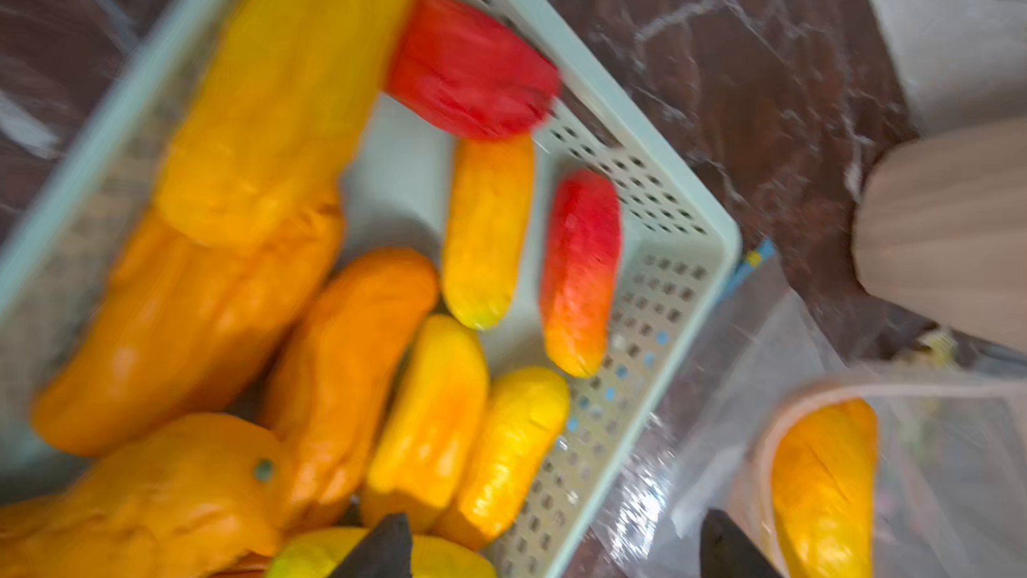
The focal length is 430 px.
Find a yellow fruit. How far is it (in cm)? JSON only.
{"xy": [823, 476], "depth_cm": 20.1}
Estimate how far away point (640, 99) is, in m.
0.301
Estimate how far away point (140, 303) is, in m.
0.161
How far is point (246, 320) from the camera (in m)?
0.176
